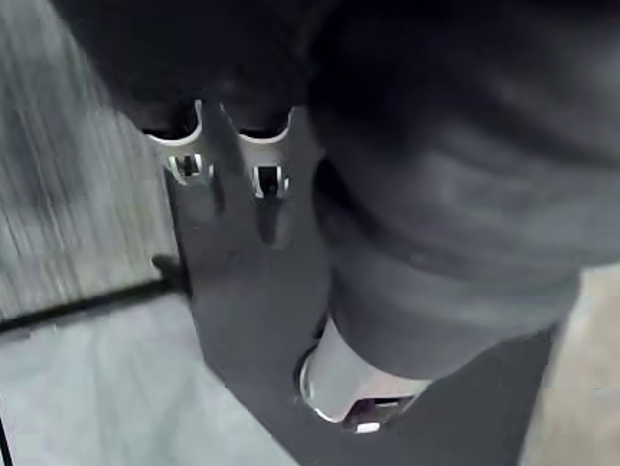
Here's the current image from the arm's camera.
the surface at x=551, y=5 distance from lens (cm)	4.4
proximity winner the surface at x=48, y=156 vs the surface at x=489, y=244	surface at x=489, y=244
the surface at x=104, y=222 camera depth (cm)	67.6
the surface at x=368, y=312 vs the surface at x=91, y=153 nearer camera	surface at x=368, y=312
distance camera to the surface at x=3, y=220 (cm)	60.2
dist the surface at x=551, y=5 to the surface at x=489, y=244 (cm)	2.9
